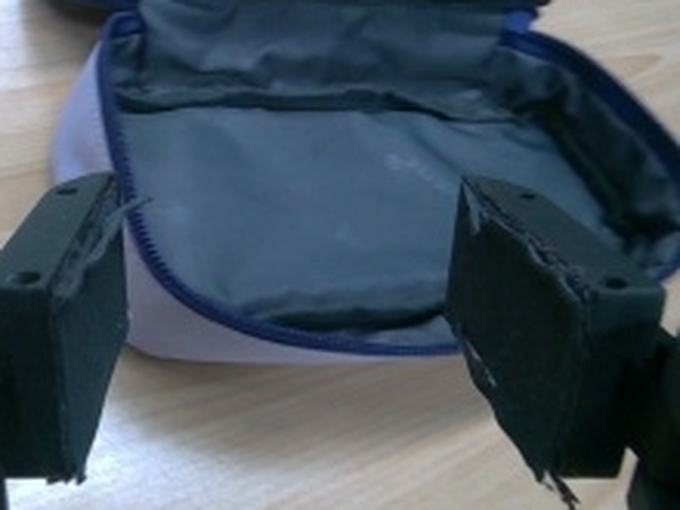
**Tell me how far into the scene point <548, 10> sits, measured from the camera. (in cm)**
About 38.7 centimetres

**How far does the camera sit from point <619, 310> (cm)?**
About 7.9 centimetres

**camera to point <384, 449> distance pls
(in cm)**
About 20.1 centimetres

**What is the direct line distance between point <264, 261> and point <496, 301> (cm)?**
About 11.7 centimetres

**Tell me if point <131, 384> is nearer to the camera than 9 centimetres. Return a boolean.**
False

**Say how far point <384, 449> is from point <619, 310>. (in cm)**
About 13.3 centimetres

**At what distance from the camera does point <557, 347> appear (cm)?**
About 8.3 centimetres

